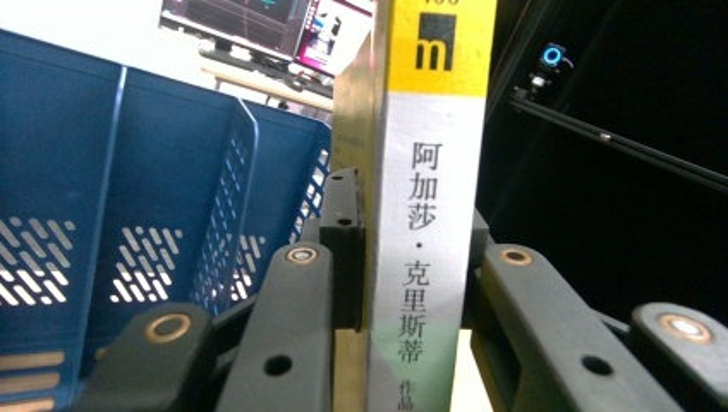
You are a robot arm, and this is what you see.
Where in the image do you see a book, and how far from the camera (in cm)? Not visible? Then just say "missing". (428, 213), 7.0 cm
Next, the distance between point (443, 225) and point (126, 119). 29.5 cm
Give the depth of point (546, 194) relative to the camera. 139.2 cm
